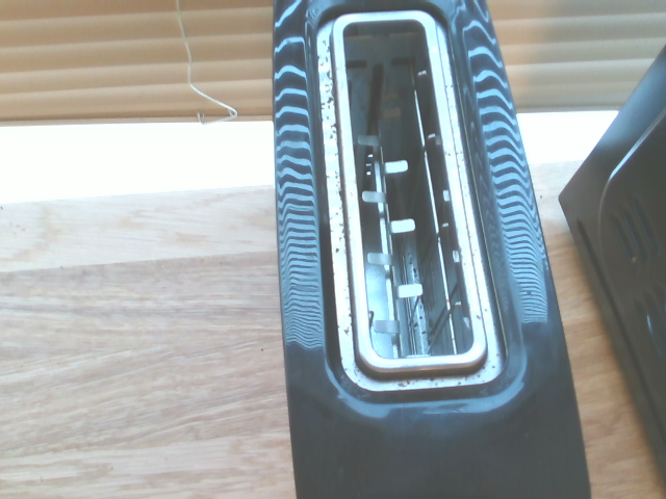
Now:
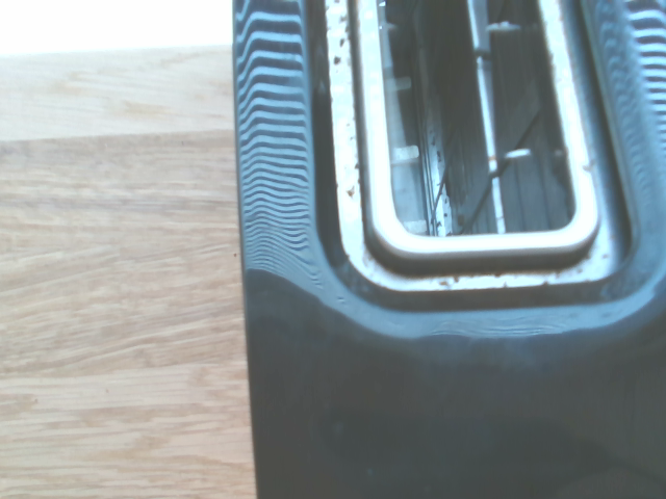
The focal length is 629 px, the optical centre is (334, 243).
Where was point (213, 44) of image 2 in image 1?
[243, 186]
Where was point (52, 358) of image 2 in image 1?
[124, 434]
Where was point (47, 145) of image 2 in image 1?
[118, 267]
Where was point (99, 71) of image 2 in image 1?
[157, 209]
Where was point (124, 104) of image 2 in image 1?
[176, 234]
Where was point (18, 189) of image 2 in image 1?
[96, 302]
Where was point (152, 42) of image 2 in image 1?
[196, 186]
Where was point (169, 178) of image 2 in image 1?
[210, 291]
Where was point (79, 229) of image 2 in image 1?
[143, 332]
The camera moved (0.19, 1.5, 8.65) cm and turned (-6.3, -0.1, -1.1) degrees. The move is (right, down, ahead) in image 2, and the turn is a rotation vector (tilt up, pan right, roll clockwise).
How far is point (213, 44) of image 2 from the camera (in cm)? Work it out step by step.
Same point in image 1: (243, 186)
Lens distortion: small
With the camera's turn undone = (243, 186) rotated by (6.3, 0.1, 1.1) degrees = (244, 114)
Shift in y = 114 - 44 = 70 px
Pixels from centre = 114 - 243 = -129 px
Depth = (focal length × move down - pixels from centre × move ahead) / shift = (629 × 1.5 - (-129) × 8.65) / 70 = (943.5 - (-1115.85)) / 70 = 2059.35 / 70 = 29.4 cm
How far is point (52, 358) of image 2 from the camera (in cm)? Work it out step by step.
Same point in image 1: (124, 434)
Lens distortion: small
With the camera's turn undone = (124, 434) rotated by (6.3, 0.1, 1.1) degrees = (128, 357)
Shift in x = 128 - 52 = 76 px
Pixels from centre = 128 - 334 = -206 px
Depth = (focal length × move right - pixels from centre × move ahead) / shift = (629 × 0.19 - (-206) × 8.65) / 76 = (119.51 - (-1781.9)) / 76 = 1901.41 / 76 = 25.0 cm
